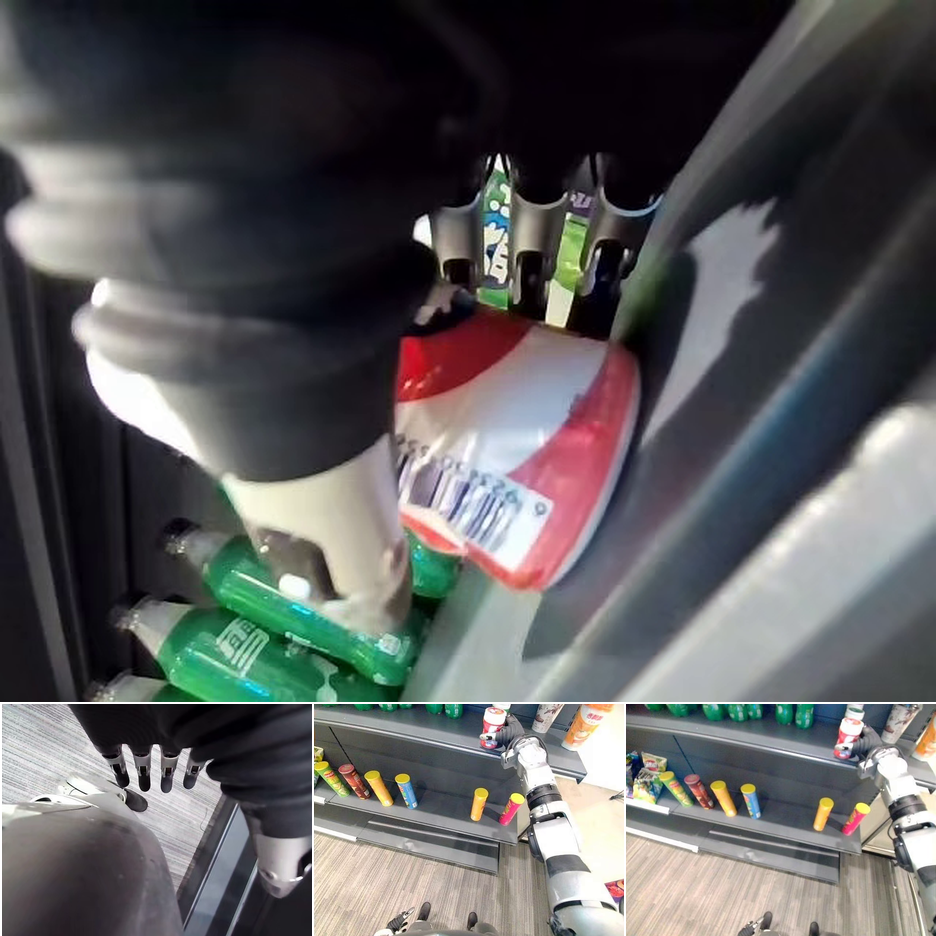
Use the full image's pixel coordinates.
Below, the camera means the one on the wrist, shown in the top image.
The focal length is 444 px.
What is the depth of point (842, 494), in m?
0.038
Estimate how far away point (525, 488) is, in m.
0.084
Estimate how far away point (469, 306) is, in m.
0.102
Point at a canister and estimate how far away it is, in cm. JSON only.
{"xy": [512, 440], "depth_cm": 8.5}
